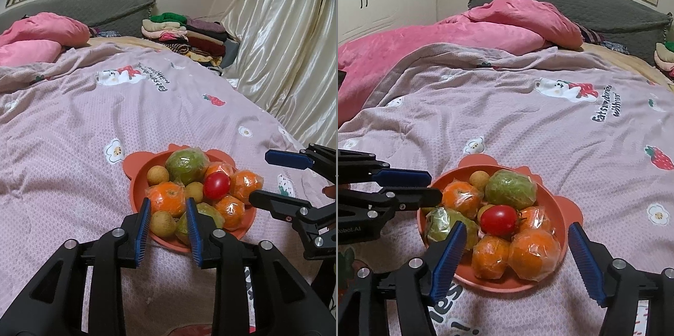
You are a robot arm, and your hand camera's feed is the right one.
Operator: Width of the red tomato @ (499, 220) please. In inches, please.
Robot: about 1.3 in
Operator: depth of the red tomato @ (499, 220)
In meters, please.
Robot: about 0.159 m
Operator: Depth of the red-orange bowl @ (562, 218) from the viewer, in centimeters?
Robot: about 18.5 cm
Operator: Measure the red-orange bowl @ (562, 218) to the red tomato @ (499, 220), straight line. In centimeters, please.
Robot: about 6.6 cm
